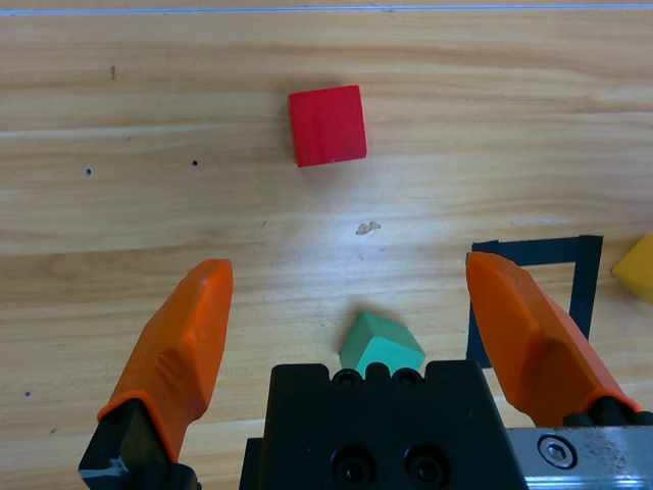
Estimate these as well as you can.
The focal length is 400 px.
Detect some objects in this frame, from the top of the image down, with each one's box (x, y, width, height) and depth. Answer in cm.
- red cube: [289, 86, 78, 81], 22.3 cm
- yellow block: [612, 235, 41, 69], 29.6 cm
- green block: [341, 312, 84, 66], 25.7 cm

